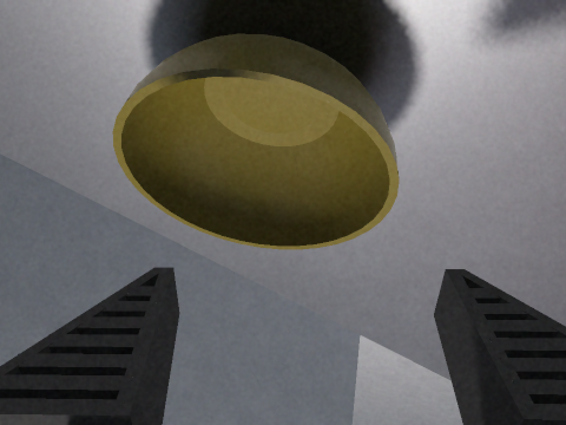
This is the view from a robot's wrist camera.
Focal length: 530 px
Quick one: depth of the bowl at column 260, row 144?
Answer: ~231 mm
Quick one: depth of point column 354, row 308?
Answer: ~374 mm
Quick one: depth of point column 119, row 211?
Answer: ~313 mm
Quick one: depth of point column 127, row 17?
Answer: ~190 mm
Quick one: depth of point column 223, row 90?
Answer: ~208 mm
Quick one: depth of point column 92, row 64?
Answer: ~213 mm
